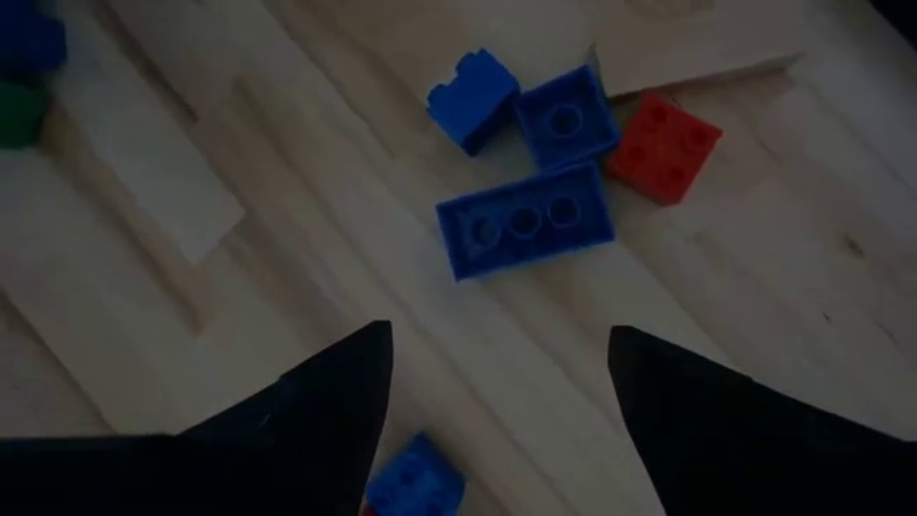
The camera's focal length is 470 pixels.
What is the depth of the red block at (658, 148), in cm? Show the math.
Real size ≈ 3.2 cm
Opposite edges: (623, 128), (698, 172)
Apparent size = √((698 - 623)² + (172 - 128)²) = 87 px
Distance = focal length × real size / apparent size = 470 × 3.2 / 87 = 17.3 cm
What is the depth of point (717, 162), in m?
0.19
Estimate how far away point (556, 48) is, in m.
0.20
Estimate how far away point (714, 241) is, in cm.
19.0
